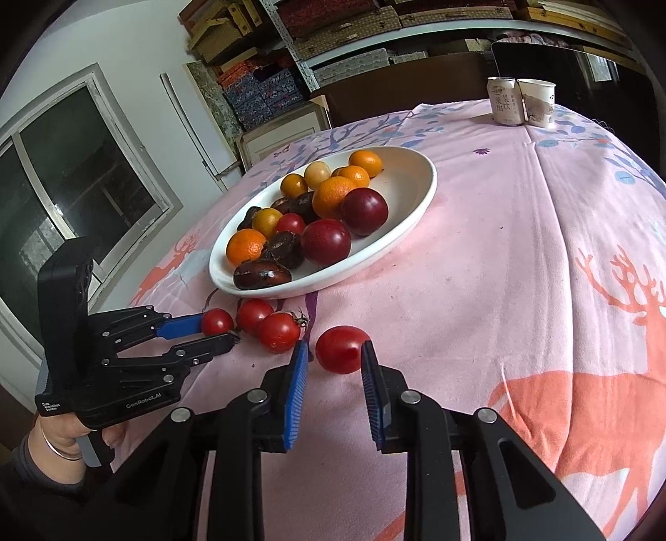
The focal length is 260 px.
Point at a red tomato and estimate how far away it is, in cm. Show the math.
Location: (338, 346)
Edge pixels: (332, 372), (348, 326)
Size in pixels = √((348 - 332)² + (372 - 326)²) = 49 px
Real size ≈ 2.7 cm
Depth = focal length · real size / size in pixels = 260 · 2.7 / 49 = 14.3 cm
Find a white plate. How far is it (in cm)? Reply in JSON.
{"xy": [408, 179], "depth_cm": 24.5}
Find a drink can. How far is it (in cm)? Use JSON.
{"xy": [505, 94], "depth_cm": 26.9}
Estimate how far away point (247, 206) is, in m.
0.333
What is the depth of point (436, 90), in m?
0.842
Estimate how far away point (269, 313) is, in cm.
19.1
